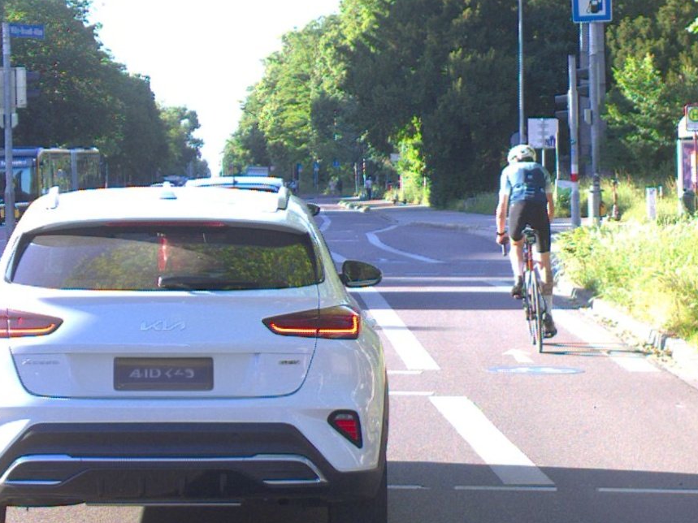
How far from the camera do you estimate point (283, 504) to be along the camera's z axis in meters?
10.3

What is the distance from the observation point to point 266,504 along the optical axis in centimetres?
1045

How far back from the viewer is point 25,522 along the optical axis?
1092 cm

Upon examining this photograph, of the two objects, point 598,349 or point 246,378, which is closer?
point 246,378

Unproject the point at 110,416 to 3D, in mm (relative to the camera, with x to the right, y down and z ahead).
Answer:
(-886, 572, 10353)

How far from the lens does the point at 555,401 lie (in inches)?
741

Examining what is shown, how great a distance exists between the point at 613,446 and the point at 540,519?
3.32 m

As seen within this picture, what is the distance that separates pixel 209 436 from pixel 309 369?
1.48 feet

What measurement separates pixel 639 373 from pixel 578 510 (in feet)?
26.9

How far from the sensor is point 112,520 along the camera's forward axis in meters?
10.5

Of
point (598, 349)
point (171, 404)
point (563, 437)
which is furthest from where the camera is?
point (598, 349)

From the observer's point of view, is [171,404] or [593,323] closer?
[171,404]

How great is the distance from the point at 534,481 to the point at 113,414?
13.7ft

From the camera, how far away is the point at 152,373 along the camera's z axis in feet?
33.9

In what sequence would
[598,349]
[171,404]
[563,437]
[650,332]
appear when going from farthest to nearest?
[650,332] → [598,349] → [563,437] → [171,404]

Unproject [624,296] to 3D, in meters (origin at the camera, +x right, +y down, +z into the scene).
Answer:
(2.94, 0.37, 29.80)

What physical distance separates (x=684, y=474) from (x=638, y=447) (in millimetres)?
1478

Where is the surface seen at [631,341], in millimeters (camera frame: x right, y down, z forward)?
(2515, 705, 24840)

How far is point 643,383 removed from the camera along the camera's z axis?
66.8ft

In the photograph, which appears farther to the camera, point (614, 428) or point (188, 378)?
point (614, 428)

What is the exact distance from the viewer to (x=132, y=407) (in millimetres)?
10310

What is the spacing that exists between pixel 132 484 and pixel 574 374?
11.3 m

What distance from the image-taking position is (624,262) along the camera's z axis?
3116 cm
